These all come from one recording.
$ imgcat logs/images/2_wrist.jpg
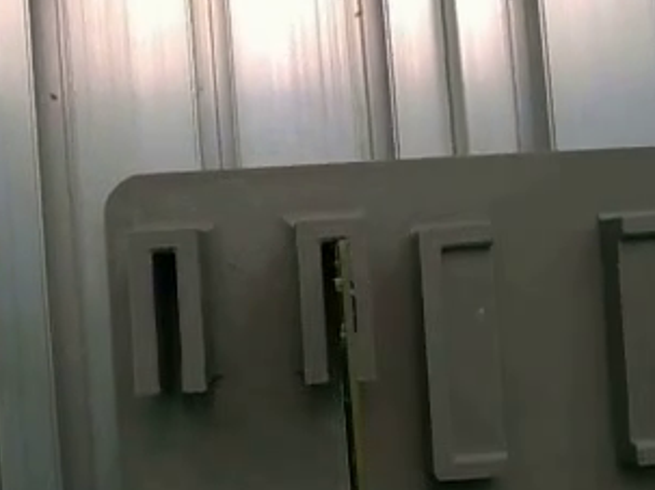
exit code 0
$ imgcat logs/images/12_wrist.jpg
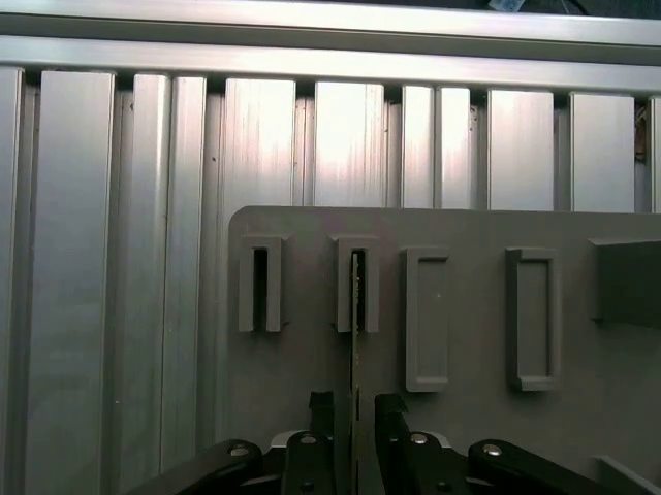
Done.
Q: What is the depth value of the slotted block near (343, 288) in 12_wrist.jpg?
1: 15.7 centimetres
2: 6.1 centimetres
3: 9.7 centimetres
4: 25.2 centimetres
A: 1: 15.7 centimetres
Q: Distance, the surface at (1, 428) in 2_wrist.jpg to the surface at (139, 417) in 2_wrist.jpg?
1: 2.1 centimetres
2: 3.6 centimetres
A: 2: 3.6 centimetres
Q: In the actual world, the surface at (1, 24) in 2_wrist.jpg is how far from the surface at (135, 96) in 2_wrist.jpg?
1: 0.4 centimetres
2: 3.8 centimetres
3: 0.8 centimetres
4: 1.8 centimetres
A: 2: 3.8 centimetres
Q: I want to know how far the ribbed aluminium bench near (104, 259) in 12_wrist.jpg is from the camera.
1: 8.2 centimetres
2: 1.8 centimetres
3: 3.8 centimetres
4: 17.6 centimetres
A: 4: 17.6 centimetres
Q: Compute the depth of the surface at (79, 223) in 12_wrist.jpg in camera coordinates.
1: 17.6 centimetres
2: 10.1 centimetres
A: 1: 17.6 centimetres
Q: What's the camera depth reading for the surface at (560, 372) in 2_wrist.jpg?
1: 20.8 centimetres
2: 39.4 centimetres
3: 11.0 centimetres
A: 1: 20.8 centimetres
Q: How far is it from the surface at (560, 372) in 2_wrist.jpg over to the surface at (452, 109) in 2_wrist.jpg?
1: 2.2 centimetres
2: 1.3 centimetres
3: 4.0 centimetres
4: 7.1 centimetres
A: 4: 7.1 centimetres
